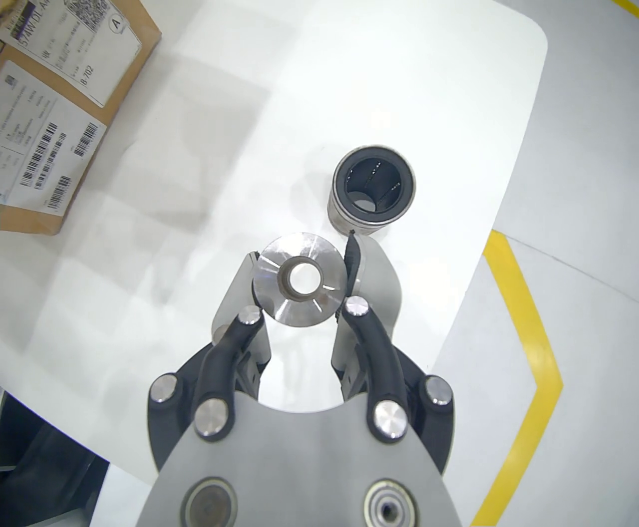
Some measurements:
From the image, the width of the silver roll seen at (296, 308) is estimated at 40 millimetres.
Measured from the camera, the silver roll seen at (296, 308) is 103 millimetres away.
